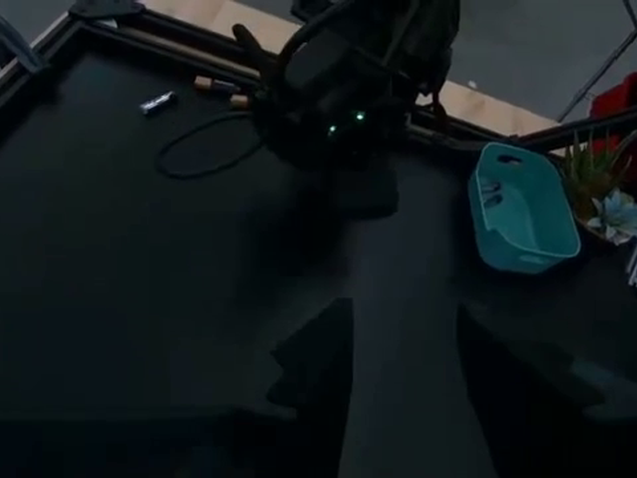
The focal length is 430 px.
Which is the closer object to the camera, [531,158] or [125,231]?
[125,231]

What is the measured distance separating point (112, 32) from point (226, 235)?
0.294 meters

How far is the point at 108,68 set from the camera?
509 mm

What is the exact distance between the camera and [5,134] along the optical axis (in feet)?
1.422

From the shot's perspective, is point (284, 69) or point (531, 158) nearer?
point (284, 69)

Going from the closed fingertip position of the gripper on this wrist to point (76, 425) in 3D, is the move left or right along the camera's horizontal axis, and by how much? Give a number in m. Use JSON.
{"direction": "left", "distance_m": 0.041}

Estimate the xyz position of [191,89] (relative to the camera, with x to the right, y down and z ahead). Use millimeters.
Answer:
(-146, -174, 520)

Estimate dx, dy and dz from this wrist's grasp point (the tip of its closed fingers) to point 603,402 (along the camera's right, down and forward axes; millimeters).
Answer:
(17, 2, -54)

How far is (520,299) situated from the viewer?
1.512 feet

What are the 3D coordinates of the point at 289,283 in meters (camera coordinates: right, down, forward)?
(-0.026, 0.042, 0.413)

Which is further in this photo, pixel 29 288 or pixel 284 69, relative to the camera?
pixel 29 288

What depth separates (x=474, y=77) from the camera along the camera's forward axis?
215.0cm

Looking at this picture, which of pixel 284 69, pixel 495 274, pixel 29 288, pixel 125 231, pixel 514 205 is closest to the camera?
pixel 284 69

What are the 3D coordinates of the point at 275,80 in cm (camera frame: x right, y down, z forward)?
(-2.7, -10.4, 28.7)

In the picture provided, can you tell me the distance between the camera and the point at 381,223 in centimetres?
47.6

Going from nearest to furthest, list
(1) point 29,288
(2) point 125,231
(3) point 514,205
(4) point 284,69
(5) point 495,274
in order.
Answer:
1. (4) point 284,69
2. (1) point 29,288
3. (2) point 125,231
4. (5) point 495,274
5. (3) point 514,205

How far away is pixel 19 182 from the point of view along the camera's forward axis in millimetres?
411

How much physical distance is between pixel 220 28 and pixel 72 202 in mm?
322

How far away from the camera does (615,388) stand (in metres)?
0.058

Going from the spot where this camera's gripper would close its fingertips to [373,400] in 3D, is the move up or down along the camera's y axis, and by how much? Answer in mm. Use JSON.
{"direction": "down", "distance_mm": 120}

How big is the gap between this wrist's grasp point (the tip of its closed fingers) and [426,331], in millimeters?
327

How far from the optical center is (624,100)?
56.61 inches

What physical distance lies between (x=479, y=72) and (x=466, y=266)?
2.061 meters

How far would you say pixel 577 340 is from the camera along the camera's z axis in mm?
448

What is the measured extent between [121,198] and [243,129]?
0.155m

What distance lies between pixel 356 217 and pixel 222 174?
16.2cm

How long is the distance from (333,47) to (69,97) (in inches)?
12.84
